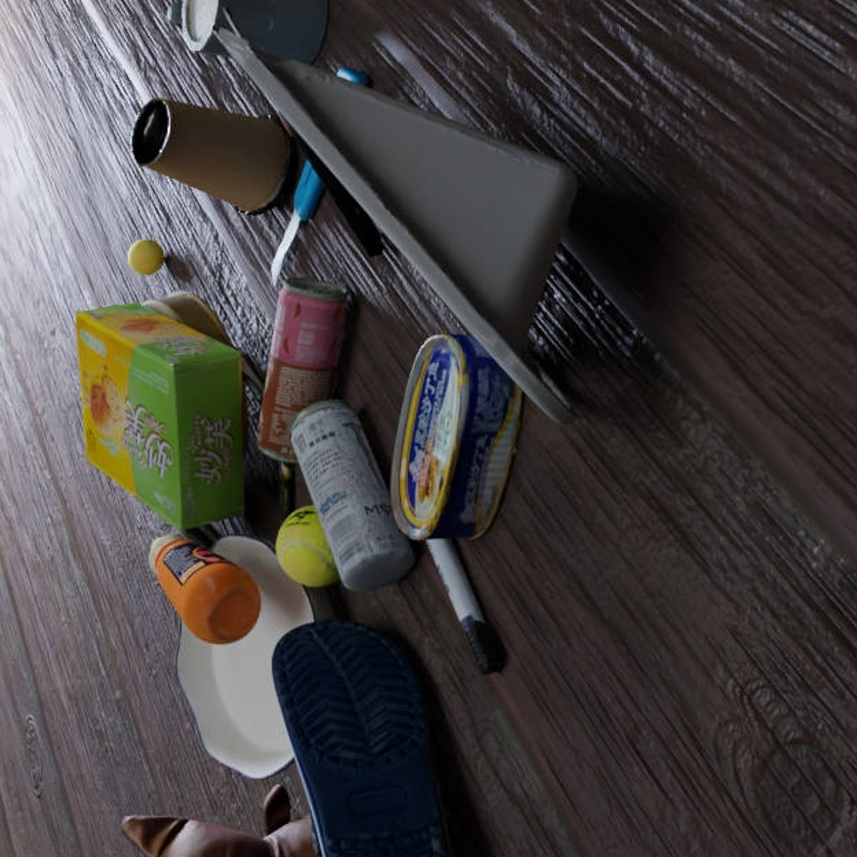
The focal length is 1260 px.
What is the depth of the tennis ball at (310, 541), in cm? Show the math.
Edges: (294, 510), (322, 587)
Actual size ≈ 6.6 cm
Size in the image = √((322 - 294)² + (587 - 510)²) = 82 px
Depth = focal length × actual size / size in the image = 1260 × 6.6 / 82 = 101.4 cm
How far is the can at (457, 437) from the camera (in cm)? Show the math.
Edges: (469, 336), (434, 539)
Actual size ≈ 14.1 cm
Size in the image = √((469 - 434)² + (539 - 336)²) = 206 px
Depth = focal length × actual size / size in the image = 1260 × 14.1 / 206 = 86.2 cm
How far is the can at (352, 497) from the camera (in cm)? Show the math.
Edges: (316, 402), (385, 586)
Actual size ≈ 15.2 cm
Size in the image = √((385 - 316)² + (586 - 402)²) = 197 px
Depth = focal length × actual size / size in the image = 1260 × 15.2 / 197 = 97.2 cm
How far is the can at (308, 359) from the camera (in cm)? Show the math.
Edges: (317, 281), (284, 462)
Actual size ≈ 15.3 cm
Size in the image = √((317 - 284)² + (462 - 281)²) = 184 px
Depth = focal length × actual size / size in the image = 1260 × 15.3 / 184 = 104.8 cm
